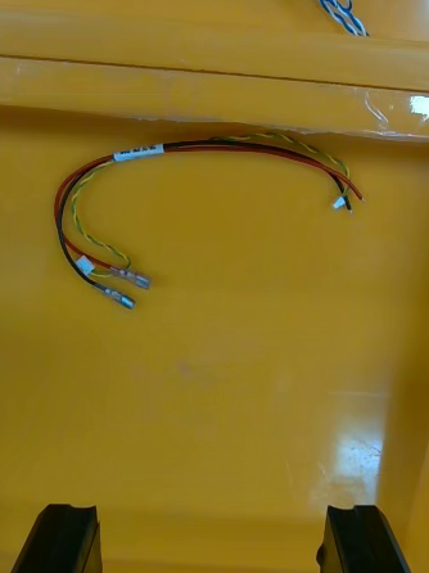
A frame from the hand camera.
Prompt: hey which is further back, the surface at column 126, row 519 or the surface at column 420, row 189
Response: the surface at column 126, row 519

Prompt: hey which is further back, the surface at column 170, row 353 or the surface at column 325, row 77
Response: the surface at column 170, row 353

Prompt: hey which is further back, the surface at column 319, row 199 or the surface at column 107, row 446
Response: the surface at column 107, row 446

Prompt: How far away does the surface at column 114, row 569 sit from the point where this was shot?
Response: ~316 millimetres

